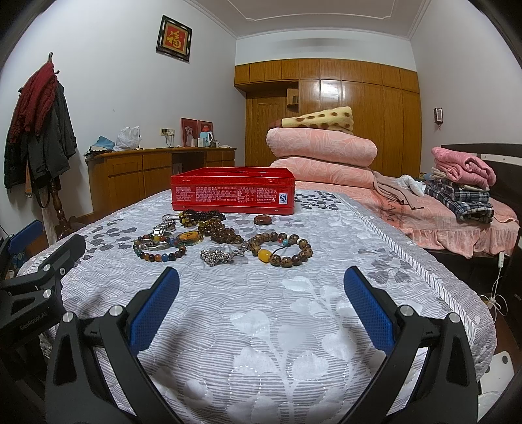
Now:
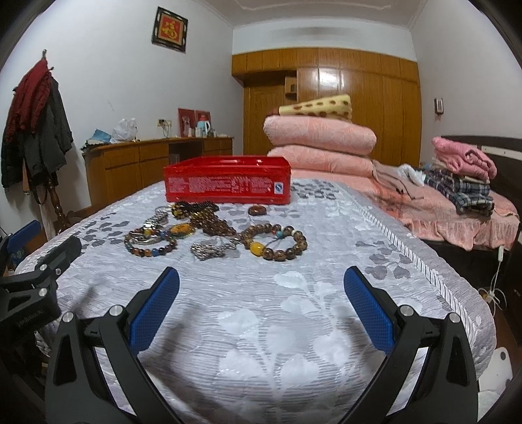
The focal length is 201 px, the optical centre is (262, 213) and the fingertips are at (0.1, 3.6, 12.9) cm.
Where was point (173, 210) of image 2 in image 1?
[181, 218]
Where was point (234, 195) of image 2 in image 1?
[240, 204]
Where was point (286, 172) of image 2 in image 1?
[290, 183]
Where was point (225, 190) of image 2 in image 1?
[231, 200]
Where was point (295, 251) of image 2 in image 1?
[301, 257]
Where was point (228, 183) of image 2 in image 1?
[234, 193]
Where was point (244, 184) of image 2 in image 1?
[250, 194]
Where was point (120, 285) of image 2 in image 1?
[131, 288]
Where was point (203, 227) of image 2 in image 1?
[211, 234]
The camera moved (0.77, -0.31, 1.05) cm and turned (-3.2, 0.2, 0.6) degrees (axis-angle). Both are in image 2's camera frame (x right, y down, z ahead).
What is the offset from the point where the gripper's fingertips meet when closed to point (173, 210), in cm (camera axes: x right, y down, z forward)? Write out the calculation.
Same point in image 1: (181, 218)
Lens distortion: small
Corrected for the turn = (181, 218) rotated by (3.2, -0.2, -0.6) degrees = (180, 208)
Shift in x = 180 - 173 = 7 px, too small to triangulate
Depth ≈ 28.3 cm
Right of the camera ≈ -13.4 cm
Down from the camera ≈ -0.4 cm
From the fingertips = (right, down, depth) - fingertips = (-13.4, -0.4, 28.3) - (0.1, 3.6, 12.9) = (-13.5, -4.0, 15.4) cm
Between the fingers? no
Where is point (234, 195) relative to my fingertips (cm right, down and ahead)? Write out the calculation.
Same point in image 1: (240, 204)
Lens distortion: small
Corrected for the turn = (240, 204) rotated by (3.2, -0.2, -0.6) degrees = (239, 193)
Shift in x = 239 - 234 = 5 px, too small to triangulate
Depth ≈ 35.9 cm
Right of the camera = (x - centre x) · depth / focal length = (234 - 262) · 35.9 / 201 = -5.0 cm
Down from the camera = (y - centre y) · depth / focal length = (195 - 213) · 35.9 / 201 = -3.2 cm
From the fingertips = (right, down, depth) - fingertips = (-5.0, -3.2, 35.9) - (0.1, 3.6, 12.9) = (-5.1, -6.8, 23.0) cm
Between the fingers? no
